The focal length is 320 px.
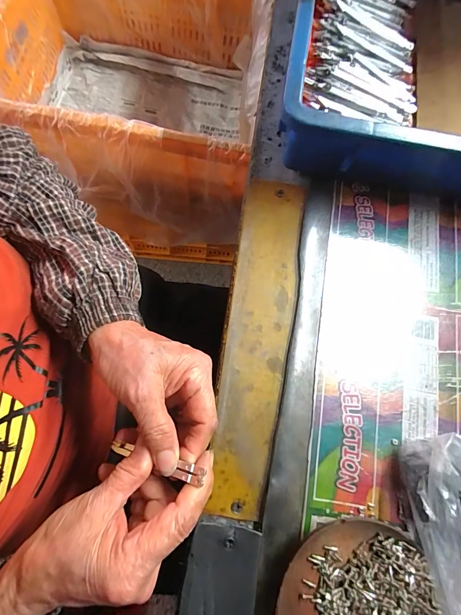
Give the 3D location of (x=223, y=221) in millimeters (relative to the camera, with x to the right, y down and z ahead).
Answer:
(-17, -168, 610)

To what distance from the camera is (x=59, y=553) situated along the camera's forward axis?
18.0cm

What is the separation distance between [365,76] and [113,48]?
1.978 ft

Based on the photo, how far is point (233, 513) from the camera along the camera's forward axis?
23.8 centimetres

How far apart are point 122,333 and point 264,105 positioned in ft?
0.927

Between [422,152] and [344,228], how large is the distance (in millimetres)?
81

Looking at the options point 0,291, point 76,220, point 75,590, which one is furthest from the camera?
point 76,220

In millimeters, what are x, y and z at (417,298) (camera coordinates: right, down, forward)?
(166, -8, 294)

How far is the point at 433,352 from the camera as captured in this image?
28.6cm

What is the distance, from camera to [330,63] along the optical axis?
320 mm

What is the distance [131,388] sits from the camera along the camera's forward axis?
20.6cm

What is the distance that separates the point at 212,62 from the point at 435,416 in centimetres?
74.0

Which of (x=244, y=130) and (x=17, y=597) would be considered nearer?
(x=17, y=597)

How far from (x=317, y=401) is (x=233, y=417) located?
0.069 metres

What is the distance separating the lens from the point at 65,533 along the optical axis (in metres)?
0.187

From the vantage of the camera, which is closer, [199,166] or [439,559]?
[439,559]

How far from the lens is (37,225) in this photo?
0.261 metres

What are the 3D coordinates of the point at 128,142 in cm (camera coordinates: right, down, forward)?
(-15.6, -25.1, 46.6)

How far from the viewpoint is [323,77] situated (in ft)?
1.031

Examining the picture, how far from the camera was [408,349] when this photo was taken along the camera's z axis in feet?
0.928

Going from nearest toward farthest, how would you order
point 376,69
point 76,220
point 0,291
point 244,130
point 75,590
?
1. point 75,590
2. point 0,291
3. point 76,220
4. point 376,69
5. point 244,130

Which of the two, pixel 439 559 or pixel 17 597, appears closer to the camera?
pixel 17 597

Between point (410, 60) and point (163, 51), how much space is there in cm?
53.3
